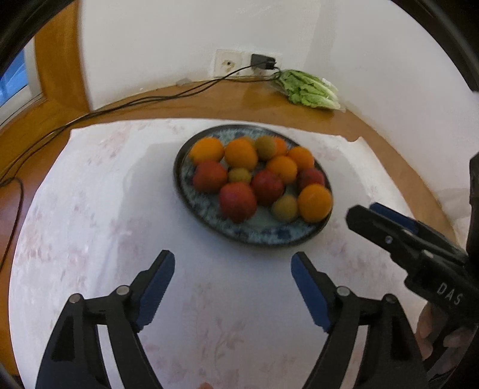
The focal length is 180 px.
> Would someone be mistaken to describe the bagged lettuce as bigger than the brown fruit at (210, 177)?
no
> If the brown fruit at (210, 177) tows the bagged lettuce behind it, which way is the pair heading in the image, left or right?
left
> Suppose a laser rangefinder on the camera measures both. Which reflection returns sooner, the red apple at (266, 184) or the bagged lettuce?
the red apple
> Held up at the same distance, which would hide a larger area of the wall behind it, the brown fruit at (210, 177) or the bagged lettuce?
the bagged lettuce
> Suppose something hits the bagged lettuce on the side next to the brown fruit at (210, 177). Does the bagged lettuce move right or left in the image?
right
> After a quarter turn clockwise of the image, which of the red apple or the bagged lettuce lies closer to the right edge?
the bagged lettuce
